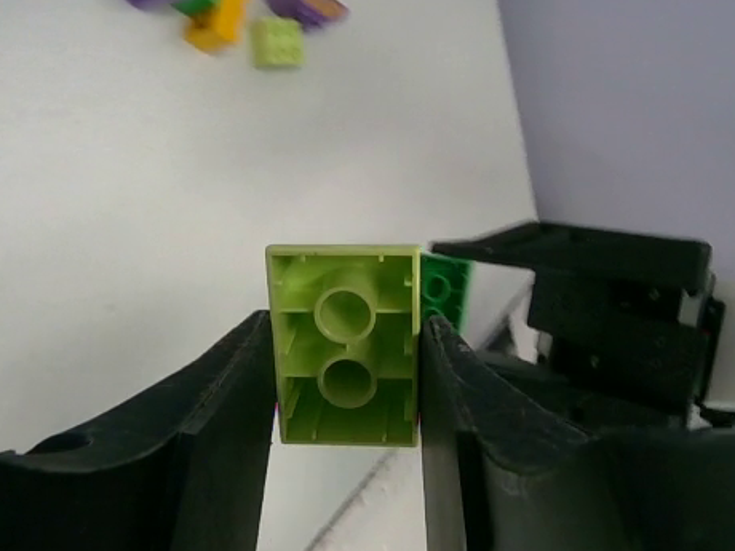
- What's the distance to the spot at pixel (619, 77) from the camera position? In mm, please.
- 752 mm.
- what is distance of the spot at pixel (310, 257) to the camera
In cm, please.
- 14.1 cm.
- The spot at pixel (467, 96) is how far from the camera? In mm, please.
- 696 mm.
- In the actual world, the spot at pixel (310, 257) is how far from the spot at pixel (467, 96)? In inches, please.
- 23.7 in.
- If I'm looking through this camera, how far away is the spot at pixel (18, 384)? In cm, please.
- 32.9 cm.
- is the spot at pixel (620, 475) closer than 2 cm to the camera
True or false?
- False.
